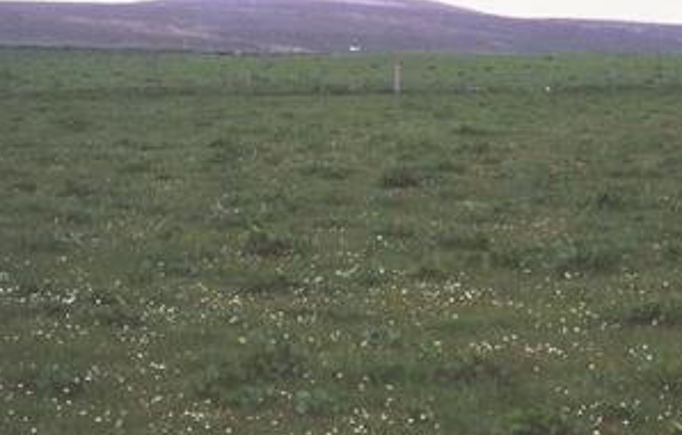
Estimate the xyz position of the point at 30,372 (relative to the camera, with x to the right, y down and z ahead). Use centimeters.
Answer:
(-382, 193, 1363)

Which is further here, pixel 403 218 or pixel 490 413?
pixel 403 218

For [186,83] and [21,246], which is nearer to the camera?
[21,246]

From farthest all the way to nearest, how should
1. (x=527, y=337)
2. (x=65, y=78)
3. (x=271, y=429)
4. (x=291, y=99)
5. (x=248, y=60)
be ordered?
(x=248, y=60) → (x=65, y=78) → (x=291, y=99) → (x=527, y=337) → (x=271, y=429)

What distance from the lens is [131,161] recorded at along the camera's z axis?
30.4m

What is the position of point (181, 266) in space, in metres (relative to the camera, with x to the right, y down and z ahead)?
(-2.76, 0.88, 19.04)

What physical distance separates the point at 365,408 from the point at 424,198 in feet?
43.7

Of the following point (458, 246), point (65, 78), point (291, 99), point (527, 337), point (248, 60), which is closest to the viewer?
point (527, 337)

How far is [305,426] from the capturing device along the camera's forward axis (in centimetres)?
1176

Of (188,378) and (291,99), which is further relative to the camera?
(291,99)

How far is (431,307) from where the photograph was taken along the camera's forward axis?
52.5 ft

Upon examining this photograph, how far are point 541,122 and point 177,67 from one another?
121ft

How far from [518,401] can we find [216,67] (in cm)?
6104

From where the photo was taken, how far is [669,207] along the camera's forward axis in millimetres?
23043

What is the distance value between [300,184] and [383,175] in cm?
211

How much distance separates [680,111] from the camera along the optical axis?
42526 mm

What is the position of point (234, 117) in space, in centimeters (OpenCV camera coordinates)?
(-397, -377, 4128)

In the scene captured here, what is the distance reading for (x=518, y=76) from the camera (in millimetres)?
62183

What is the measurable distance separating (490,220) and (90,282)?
8.49 metres

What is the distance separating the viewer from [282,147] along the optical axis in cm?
3330

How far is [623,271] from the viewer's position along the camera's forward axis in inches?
706

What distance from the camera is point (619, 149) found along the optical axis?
3170 cm

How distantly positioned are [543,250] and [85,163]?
1605 cm
